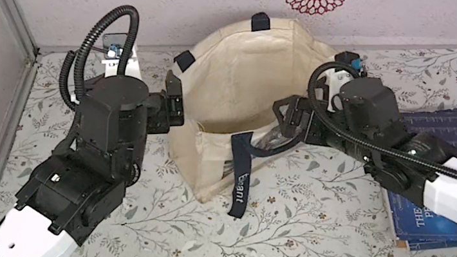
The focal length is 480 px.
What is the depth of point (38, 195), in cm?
47.8
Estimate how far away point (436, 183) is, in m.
0.541
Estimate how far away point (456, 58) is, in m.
1.223
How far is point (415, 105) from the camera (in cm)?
112.9
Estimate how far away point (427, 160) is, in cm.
56.4
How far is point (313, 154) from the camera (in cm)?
103.5
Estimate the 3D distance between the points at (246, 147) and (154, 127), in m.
0.204
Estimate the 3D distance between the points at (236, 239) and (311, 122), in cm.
33.6
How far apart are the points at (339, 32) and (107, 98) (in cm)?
89.0
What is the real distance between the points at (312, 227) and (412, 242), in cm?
18.3
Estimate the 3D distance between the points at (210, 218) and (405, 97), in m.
0.550
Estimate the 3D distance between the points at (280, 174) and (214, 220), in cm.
16.9
